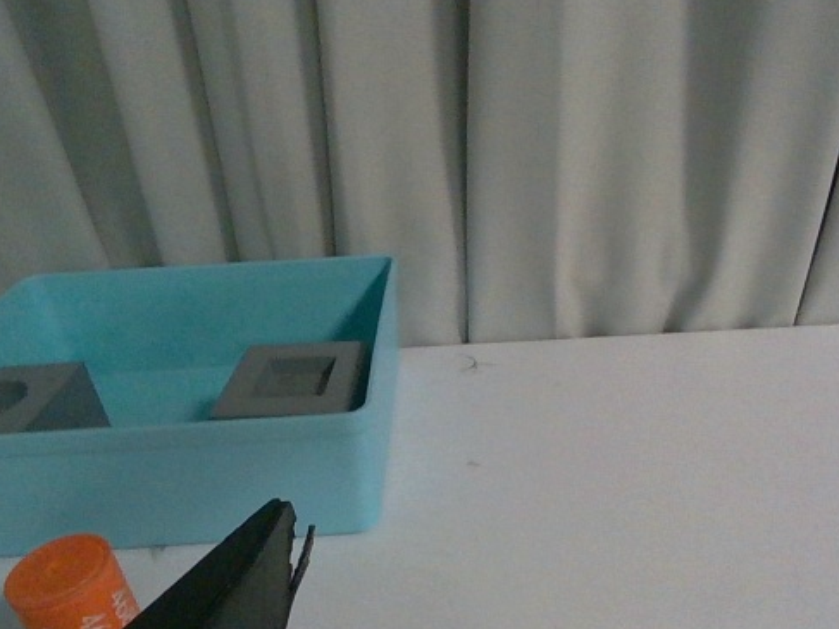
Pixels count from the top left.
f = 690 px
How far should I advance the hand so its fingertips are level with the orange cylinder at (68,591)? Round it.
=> 14 centimeters
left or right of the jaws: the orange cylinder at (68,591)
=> Left
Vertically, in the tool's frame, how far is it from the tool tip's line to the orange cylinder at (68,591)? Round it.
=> Down 18 centimeters
